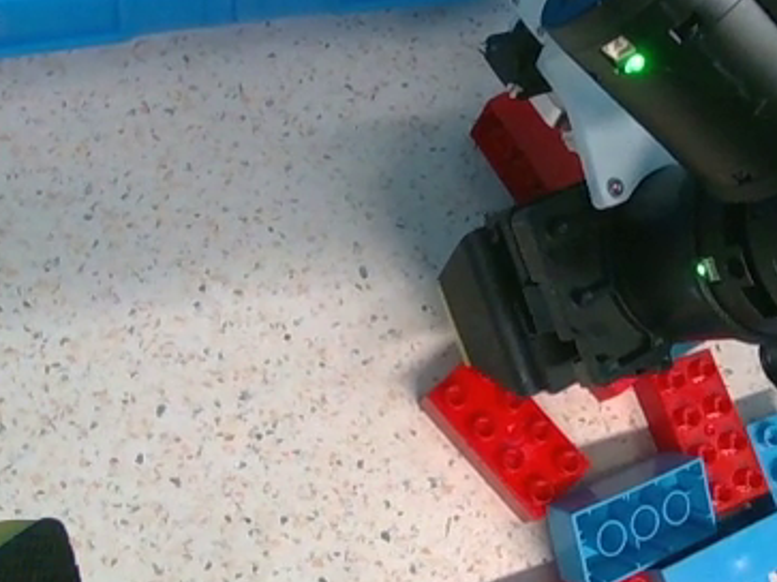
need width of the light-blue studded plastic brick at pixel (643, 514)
3.7 centimetres.
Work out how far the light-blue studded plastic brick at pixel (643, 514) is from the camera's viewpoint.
32.1 centimetres.
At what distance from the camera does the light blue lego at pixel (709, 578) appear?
31.1 centimetres.
